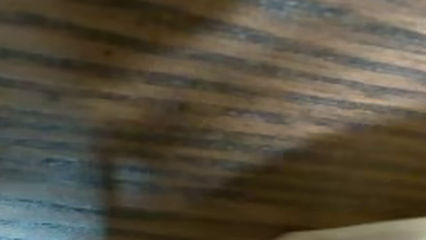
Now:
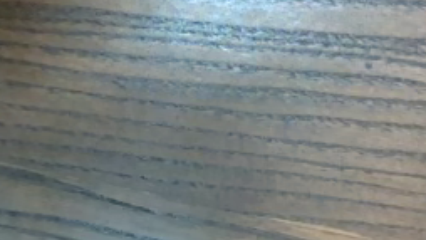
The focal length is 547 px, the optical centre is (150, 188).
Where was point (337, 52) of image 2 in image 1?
out of view
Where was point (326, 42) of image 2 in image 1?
out of view
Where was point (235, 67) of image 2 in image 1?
out of view
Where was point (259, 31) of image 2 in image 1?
out of view
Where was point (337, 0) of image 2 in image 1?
out of view
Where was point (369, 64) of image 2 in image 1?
out of view
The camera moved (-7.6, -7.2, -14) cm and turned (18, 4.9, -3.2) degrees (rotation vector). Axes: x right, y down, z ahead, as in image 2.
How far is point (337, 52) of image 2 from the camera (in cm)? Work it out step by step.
Same point in image 1: out of view, so can't triangulate
Depth by eye ≈ 14.7 cm
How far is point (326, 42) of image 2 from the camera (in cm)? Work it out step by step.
Same point in image 1: out of view, so can't triangulate
Depth by eye ≈ 14.5 cm
